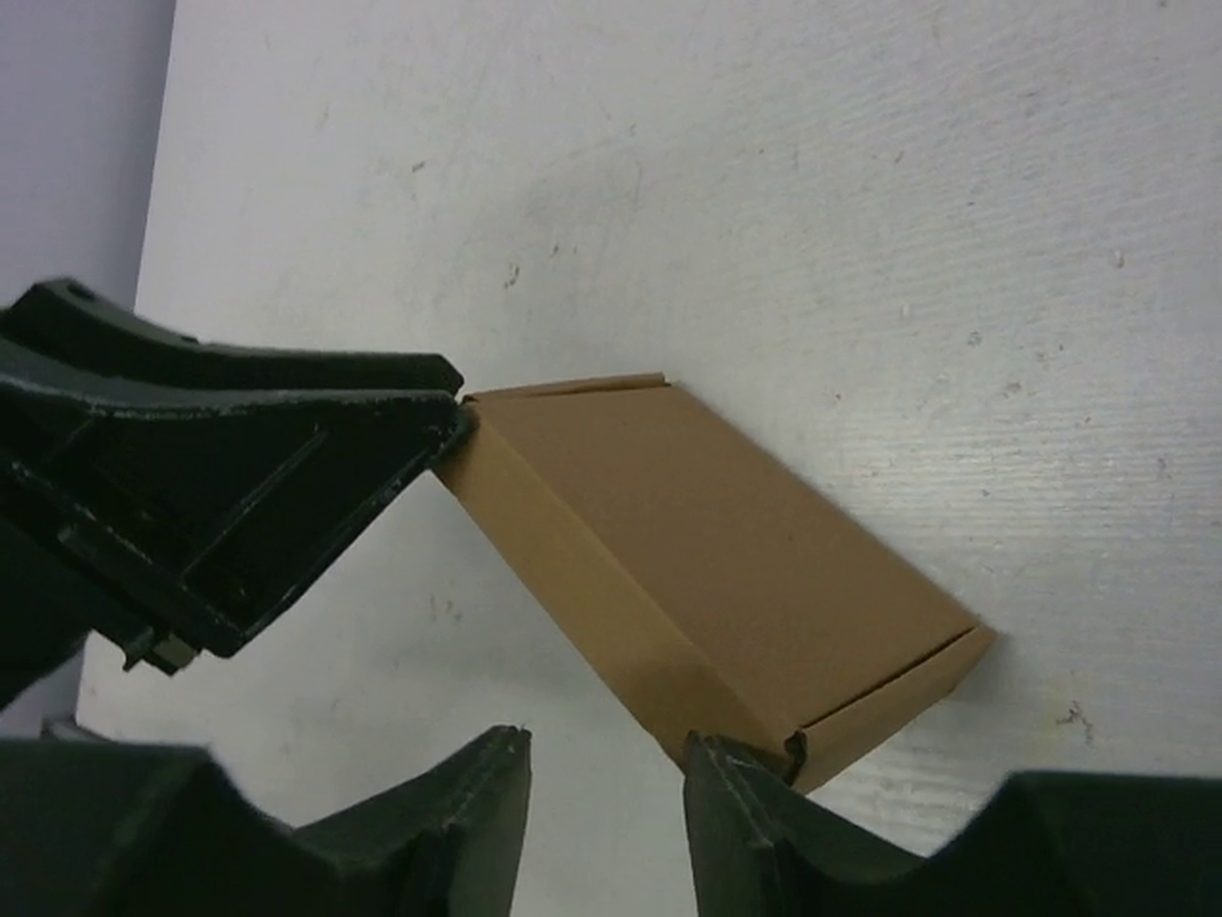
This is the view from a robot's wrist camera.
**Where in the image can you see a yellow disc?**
no yellow disc visible

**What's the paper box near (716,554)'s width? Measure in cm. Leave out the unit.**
12.8

